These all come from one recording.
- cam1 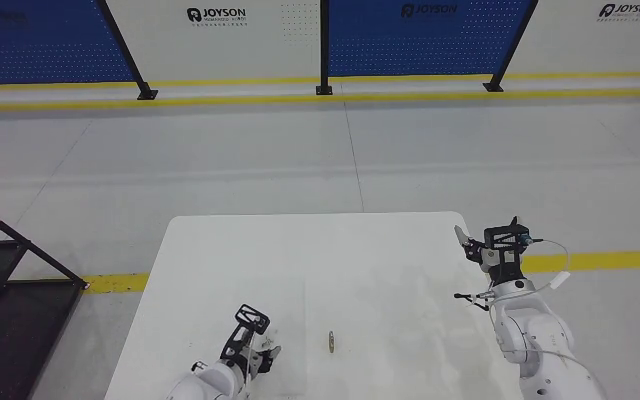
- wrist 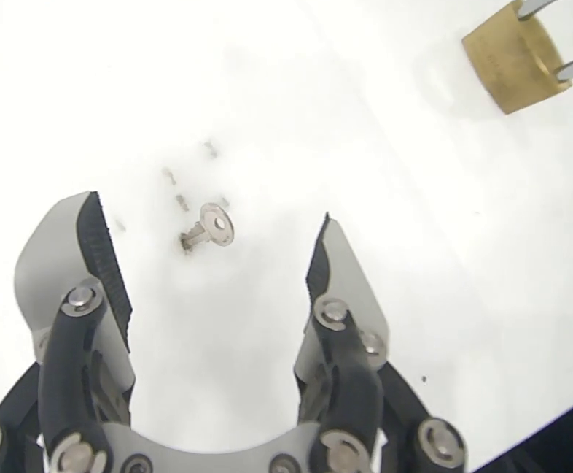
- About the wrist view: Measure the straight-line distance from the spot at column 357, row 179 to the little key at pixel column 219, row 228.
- 7.4 centimetres.
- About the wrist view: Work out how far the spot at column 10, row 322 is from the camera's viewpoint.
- 14.9 centimetres.
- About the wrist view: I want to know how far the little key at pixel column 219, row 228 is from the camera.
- 15.7 centimetres.
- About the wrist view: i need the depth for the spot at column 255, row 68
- 17.1 centimetres.
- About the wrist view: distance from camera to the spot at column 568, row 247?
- 20.3 centimetres.
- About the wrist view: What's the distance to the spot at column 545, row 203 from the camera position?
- 20.0 centimetres.
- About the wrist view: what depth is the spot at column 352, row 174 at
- 18.0 centimetres.
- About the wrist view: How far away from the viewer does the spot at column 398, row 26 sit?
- 18.4 centimetres.
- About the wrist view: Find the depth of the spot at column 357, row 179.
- 18.1 centimetres.
